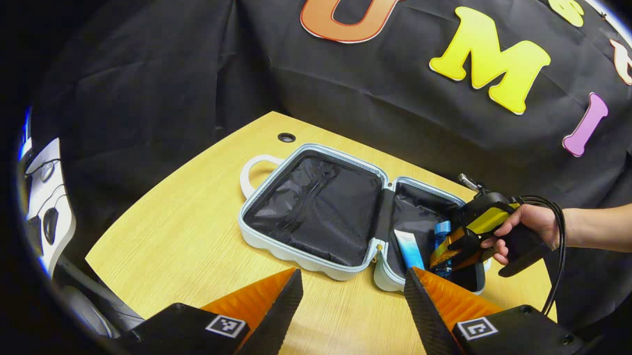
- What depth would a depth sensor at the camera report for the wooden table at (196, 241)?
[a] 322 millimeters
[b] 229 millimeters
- [a] 322 millimeters
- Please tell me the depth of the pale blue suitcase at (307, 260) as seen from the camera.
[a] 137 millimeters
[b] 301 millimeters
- [b] 301 millimeters
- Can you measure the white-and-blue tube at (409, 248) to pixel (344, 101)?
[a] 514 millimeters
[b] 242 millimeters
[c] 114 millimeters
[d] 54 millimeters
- [a] 514 millimeters
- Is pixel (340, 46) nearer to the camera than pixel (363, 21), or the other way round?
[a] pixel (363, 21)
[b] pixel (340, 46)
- [a] pixel (363, 21)
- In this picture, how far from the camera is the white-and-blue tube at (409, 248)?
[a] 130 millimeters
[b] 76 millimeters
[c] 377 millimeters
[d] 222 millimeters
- [c] 377 millimeters
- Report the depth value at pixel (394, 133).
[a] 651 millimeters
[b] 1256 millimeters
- [a] 651 millimeters
